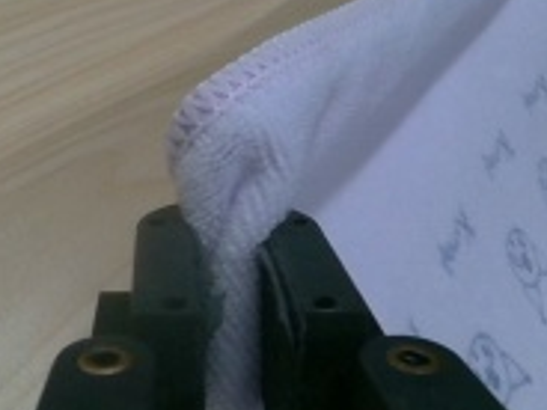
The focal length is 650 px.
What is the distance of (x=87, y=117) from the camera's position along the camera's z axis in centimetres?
20.2

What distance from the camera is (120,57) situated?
22.8 cm

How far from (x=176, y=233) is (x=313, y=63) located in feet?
0.173

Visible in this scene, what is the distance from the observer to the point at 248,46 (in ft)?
0.880

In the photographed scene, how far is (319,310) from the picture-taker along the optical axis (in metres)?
0.077

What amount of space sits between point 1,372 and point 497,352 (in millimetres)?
140

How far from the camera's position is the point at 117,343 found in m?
0.071

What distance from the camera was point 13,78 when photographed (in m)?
0.197

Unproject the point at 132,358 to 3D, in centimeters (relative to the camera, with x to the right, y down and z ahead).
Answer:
(-1.5, 1.7, 6.8)

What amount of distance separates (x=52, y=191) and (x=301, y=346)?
12.3 cm

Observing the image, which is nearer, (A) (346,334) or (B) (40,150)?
(A) (346,334)

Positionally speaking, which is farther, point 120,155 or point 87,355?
point 120,155

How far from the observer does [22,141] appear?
183 mm

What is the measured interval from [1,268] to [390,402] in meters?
0.121

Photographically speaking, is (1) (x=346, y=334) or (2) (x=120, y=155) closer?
(1) (x=346, y=334)

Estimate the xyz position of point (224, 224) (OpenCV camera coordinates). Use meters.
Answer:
(-0.008, 0.003, 0.100)

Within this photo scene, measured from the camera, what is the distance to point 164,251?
0.091m
